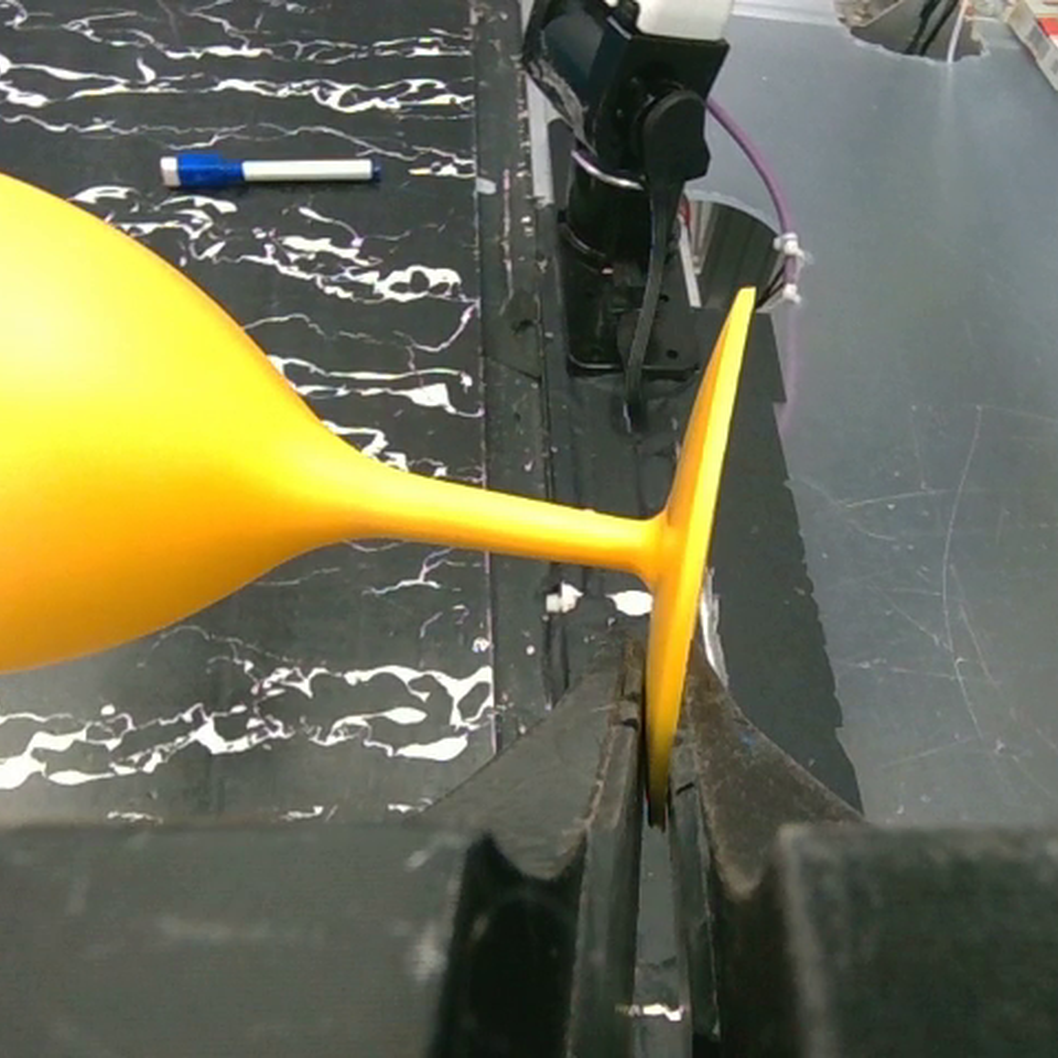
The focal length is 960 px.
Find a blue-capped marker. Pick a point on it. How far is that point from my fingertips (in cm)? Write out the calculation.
Where the fingertips would meet: pixel (652, 652), depth: about 14.9 cm
Blue-capped marker: pixel (188, 170), depth: about 50.0 cm
Forward = object depth - fingertip depth = 50.0 - 14.9 = 35.1 cm
Right of the fingertips: about -25.2 cm
Down from the fingertips: about -21.2 cm
Straight-line distance = sqrt(forward^2 + right^2 + down^2) = sqrt(35.1^2 + (-25.2)^2 + (-21.2)^2) = 48.1 cm
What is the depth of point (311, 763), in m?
0.365
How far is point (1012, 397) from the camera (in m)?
0.543
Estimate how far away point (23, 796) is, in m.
0.339
